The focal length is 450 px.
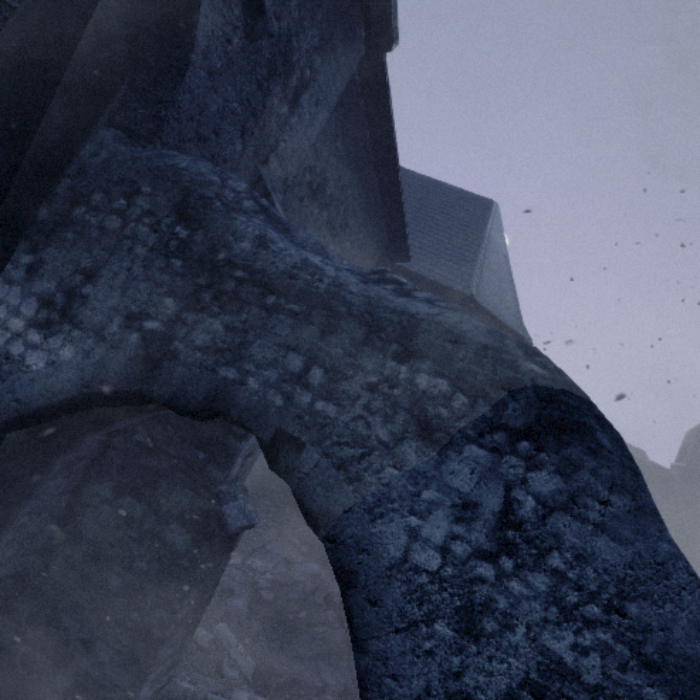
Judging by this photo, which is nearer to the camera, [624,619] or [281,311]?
[624,619]

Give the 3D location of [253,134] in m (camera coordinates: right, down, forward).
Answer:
(-0.87, -1.94, 3.97)

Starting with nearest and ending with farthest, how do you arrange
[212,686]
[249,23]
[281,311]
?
[281,311], [249,23], [212,686]

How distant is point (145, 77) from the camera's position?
3098 millimetres

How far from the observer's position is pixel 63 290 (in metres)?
2.72

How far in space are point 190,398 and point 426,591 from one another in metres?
1.41

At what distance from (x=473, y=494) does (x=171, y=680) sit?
375 centimetres

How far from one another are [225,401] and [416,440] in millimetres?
962

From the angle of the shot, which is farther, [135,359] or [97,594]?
[97,594]

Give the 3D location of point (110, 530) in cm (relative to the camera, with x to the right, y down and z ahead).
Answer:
(-199, 149, 382)

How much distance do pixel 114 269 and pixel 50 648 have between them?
3.19 m

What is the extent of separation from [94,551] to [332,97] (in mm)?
5013

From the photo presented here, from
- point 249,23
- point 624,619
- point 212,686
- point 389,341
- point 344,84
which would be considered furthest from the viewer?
point 344,84

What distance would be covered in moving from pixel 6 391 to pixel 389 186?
23.2 feet

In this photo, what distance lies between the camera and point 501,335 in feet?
7.16

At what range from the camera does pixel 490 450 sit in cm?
195

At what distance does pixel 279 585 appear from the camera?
678 cm

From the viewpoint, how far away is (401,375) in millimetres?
2119

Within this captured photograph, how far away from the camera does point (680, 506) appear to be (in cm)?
2720

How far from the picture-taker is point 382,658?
71.9 inches

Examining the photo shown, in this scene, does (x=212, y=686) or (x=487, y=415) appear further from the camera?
(x=212, y=686)

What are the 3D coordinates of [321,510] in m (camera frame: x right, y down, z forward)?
(-0.13, 0.70, 2.04)

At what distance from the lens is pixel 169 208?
2702mm
